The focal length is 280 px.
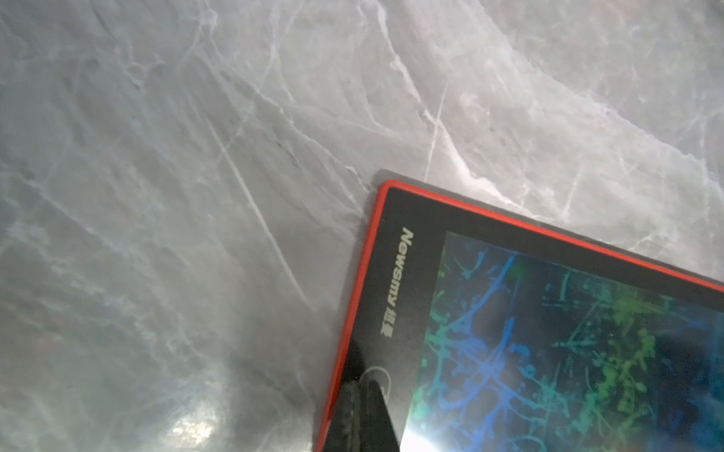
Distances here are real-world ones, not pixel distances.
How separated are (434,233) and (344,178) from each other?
0.121ft

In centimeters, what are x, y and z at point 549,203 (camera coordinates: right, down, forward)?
(7.6, -0.8, 11.3)

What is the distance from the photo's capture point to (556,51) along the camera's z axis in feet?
0.38

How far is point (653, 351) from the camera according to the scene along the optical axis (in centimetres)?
11.6

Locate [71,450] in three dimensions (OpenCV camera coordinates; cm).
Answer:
(-8.4, 6.1, 8.2)

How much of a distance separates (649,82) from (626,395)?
0.421ft

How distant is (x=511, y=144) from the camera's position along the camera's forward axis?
0.362 ft

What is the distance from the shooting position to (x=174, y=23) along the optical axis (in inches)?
3.52

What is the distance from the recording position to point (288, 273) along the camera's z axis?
94 mm

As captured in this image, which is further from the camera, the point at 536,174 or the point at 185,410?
the point at 536,174

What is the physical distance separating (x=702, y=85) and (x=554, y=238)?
4.31 inches

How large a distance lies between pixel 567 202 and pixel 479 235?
45 millimetres

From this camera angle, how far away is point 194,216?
89mm

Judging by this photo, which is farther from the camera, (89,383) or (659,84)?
(659,84)

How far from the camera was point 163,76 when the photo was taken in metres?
0.09

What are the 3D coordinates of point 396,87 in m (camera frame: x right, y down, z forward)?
(0.012, -0.046, 0.102)

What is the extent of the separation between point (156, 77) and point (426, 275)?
0.10 meters

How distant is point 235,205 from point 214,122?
2.5 cm

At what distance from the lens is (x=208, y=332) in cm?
8.9

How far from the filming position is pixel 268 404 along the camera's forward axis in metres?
0.09
